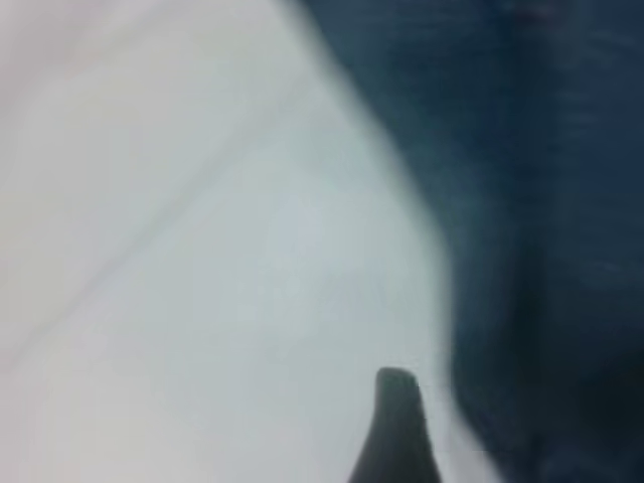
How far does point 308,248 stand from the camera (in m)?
0.241

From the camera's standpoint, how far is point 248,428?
0.231 meters

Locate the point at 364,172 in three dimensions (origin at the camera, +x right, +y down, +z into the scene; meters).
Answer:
(0.019, -0.029, 0.239)

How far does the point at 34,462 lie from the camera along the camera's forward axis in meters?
0.271

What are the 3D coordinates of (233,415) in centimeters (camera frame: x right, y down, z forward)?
(-3.2, 6.5, 23.5)

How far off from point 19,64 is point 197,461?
9.71 inches

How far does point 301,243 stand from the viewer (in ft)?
0.799

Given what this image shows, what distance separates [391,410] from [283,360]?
130 millimetres

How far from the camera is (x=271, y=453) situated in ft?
0.736

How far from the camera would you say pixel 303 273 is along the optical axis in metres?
0.239

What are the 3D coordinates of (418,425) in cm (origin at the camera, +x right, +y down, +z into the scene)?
(1.7, 2.9, 10.1)

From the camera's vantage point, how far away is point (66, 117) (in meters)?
0.317

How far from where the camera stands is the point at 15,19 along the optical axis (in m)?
0.357

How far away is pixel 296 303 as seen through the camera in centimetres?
23.7
